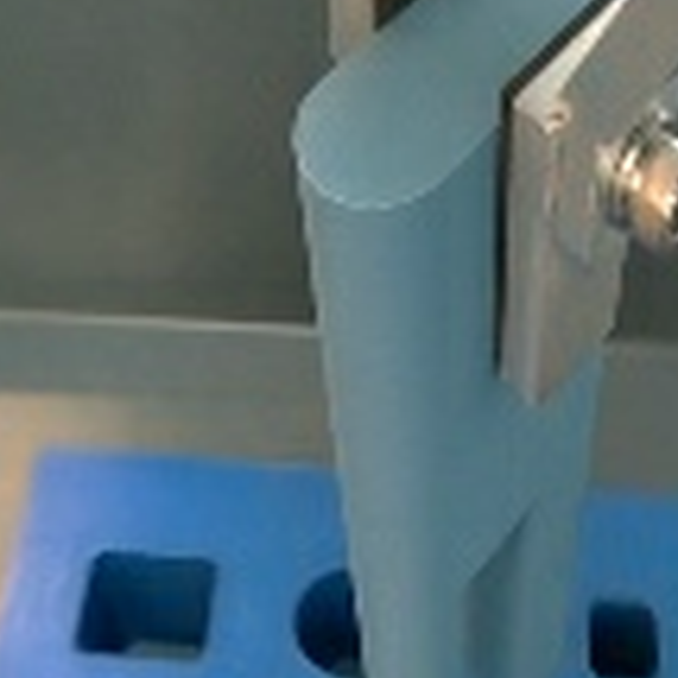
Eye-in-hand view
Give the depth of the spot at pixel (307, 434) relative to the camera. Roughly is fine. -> Looking through the camera, the spot at pixel (307, 434) is about 41 cm away.
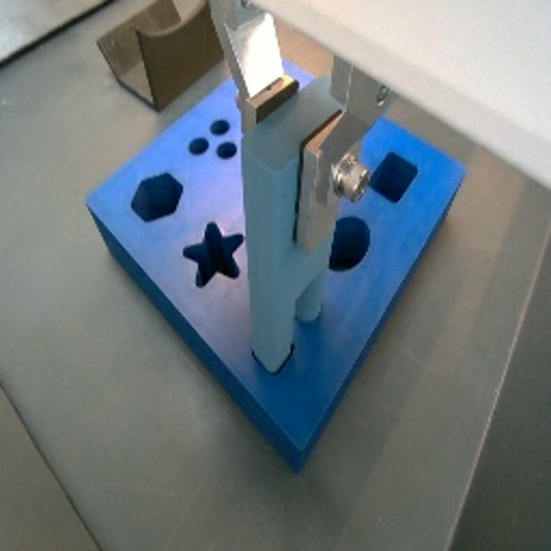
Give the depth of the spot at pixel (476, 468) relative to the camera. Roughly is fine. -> Looking through the camera, the spot at pixel (476, 468) is about 23 cm away.
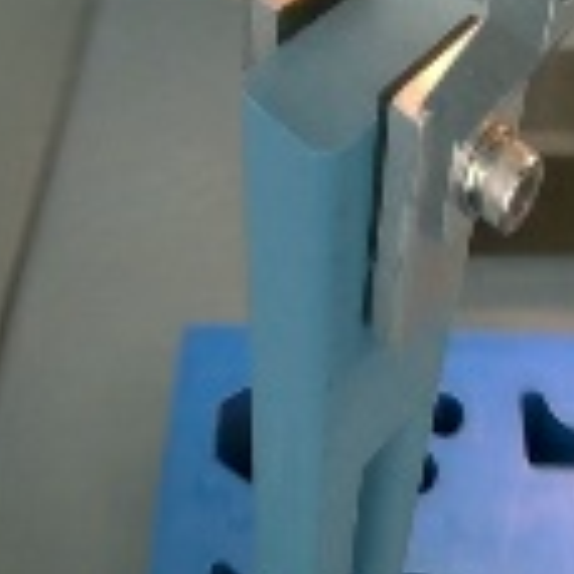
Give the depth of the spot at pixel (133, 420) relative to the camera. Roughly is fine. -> Looking through the camera, the spot at pixel (133, 420) is about 41 cm away.
